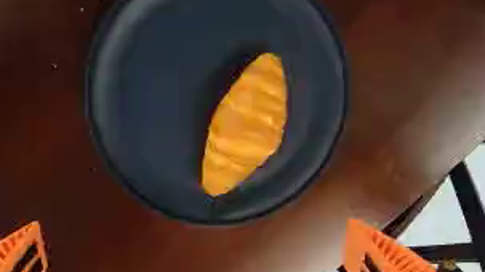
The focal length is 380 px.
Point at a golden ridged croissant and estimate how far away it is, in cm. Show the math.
Pixel: (248, 122)
Opposite edges: (231, 189), (265, 55)
Apparent size = √((265 − 231)² + (189 − 55)²) = 138 px
Actual size ≈ 13.1 cm
Depth = focal length × actual size ÷ apparent size = 380 × 13.1 ÷ 138 = 36.1 cm
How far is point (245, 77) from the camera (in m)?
0.36
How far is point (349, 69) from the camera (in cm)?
39.0
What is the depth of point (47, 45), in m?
0.37
